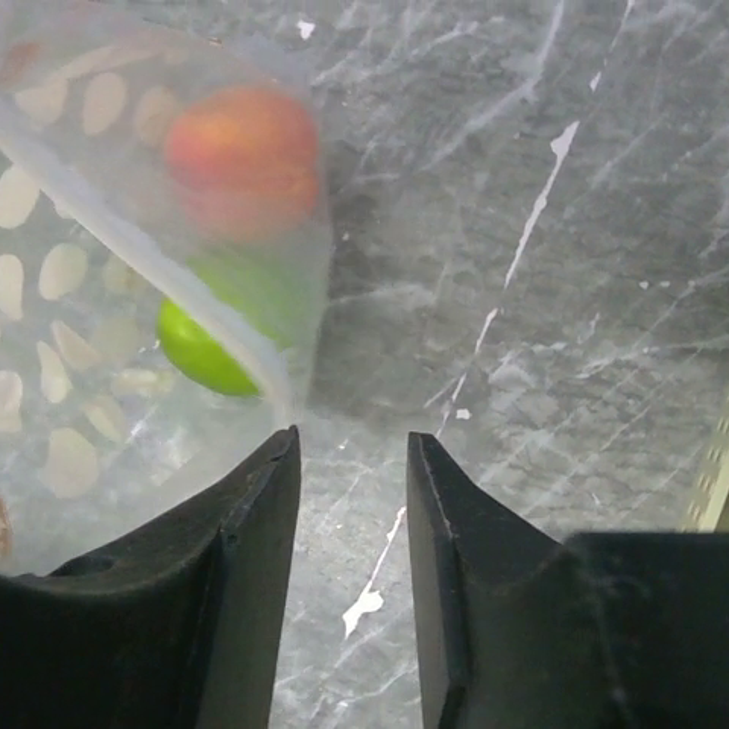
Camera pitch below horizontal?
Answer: 74°
